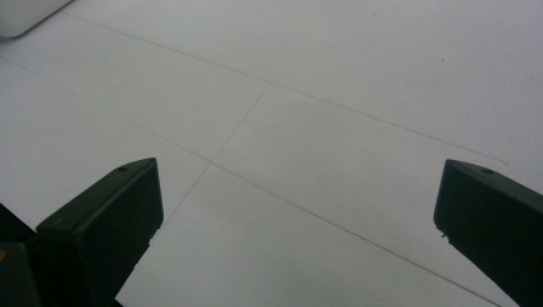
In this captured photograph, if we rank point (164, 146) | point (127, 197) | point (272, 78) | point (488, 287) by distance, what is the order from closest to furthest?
point (127, 197), point (488, 287), point (164, 146), point (272, 78)

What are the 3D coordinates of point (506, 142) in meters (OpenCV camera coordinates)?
(0.168, -0.008, 0.197)

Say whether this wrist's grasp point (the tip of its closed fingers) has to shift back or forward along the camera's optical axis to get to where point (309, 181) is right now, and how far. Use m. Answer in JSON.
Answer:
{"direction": "forward", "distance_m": 0.089}

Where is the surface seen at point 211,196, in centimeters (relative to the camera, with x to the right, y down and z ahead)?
(-4.3, 3.2, 20.5)

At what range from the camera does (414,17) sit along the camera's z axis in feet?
0.905

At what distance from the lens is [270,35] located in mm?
289

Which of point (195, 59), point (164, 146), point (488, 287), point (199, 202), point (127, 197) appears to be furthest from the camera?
point (195, 59)

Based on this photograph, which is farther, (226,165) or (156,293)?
(226,165)

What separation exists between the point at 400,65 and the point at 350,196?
0.134m

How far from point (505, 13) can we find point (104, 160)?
0.390m

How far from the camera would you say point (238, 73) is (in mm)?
265

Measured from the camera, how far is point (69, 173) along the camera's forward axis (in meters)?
0.231

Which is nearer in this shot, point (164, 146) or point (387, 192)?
point (387, 192)

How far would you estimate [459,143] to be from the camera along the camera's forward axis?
201 mm

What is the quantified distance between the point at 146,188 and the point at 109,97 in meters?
0.235

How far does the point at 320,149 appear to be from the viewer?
0.213 metres

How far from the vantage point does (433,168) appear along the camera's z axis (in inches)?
7.65

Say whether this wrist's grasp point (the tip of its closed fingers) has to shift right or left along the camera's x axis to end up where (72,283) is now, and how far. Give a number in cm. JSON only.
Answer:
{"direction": "left", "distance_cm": 4.9}

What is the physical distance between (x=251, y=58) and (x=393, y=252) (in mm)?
209

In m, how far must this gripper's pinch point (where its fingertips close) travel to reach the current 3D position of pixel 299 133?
0.113

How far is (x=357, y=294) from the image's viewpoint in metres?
0.162

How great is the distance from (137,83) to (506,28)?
1.152 ft

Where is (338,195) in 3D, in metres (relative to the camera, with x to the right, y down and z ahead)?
(0.047, 0.029, 0.193)

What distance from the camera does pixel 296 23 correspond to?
0.962 ft

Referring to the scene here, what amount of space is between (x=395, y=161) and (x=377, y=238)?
58mm

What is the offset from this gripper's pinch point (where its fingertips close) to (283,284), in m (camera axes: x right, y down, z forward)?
(-0.001, 0.074, 0.057)

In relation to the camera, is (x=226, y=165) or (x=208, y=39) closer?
(x=226, y=165)
